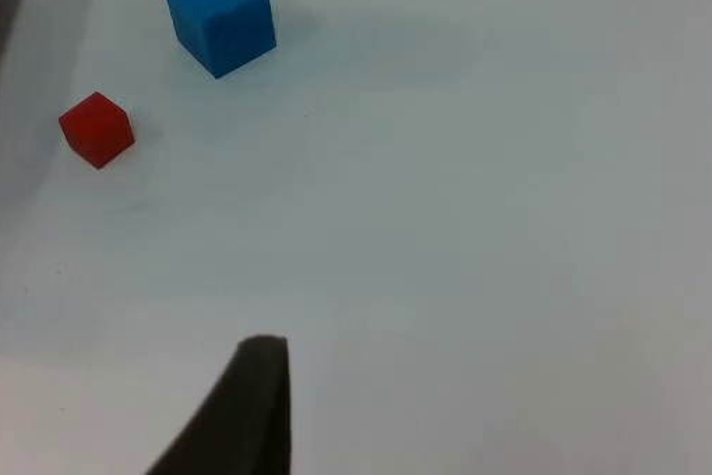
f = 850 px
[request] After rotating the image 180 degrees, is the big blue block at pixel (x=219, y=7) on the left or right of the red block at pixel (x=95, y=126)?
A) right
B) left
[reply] B
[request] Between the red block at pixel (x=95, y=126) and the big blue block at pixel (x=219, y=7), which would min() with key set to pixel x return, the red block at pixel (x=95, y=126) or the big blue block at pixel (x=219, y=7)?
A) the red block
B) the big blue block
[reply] A
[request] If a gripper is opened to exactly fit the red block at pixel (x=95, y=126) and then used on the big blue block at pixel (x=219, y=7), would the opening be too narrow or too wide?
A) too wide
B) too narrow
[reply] B
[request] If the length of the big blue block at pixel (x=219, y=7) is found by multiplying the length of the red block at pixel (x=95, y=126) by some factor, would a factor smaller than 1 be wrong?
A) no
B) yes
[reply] B
